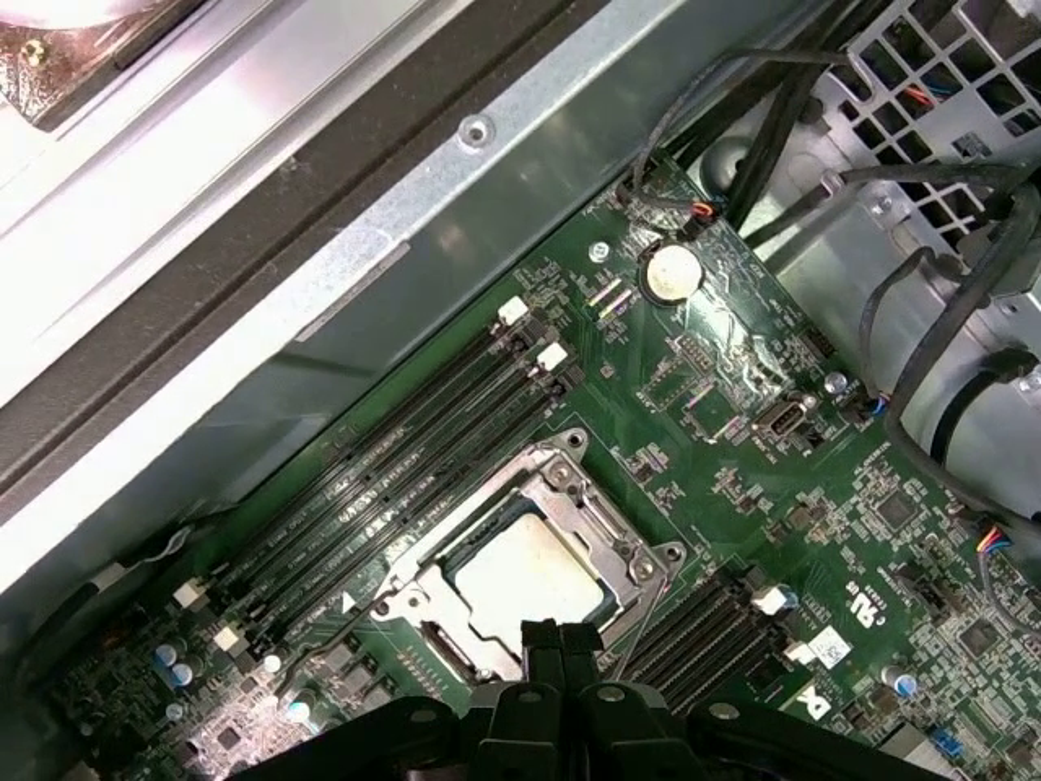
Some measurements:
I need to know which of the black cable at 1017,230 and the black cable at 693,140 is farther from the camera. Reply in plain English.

Between the black cable at 693,140 and the black cable at 1017,230, the one that lies farther from the camera is the black cable at 693,140.

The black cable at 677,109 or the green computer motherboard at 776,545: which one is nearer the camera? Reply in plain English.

Of the green computer motherboard at 776,545 and the black cable at 677,109, the one nearer the lens is the black cable.

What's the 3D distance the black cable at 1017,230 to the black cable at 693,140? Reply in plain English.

The estimated distance from the black cable at 693,140 to the black cable at 1017,230 is 12 centimeters.

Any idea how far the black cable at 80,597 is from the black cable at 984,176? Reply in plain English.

The estimated distance from the black cable at 984,176 to the black cable at 80,597 is 30 centimeters.

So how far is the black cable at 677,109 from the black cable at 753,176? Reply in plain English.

The 3D distance between the black cable at 677,109 and the black cable at 753,176 comes to 6 centimeters.

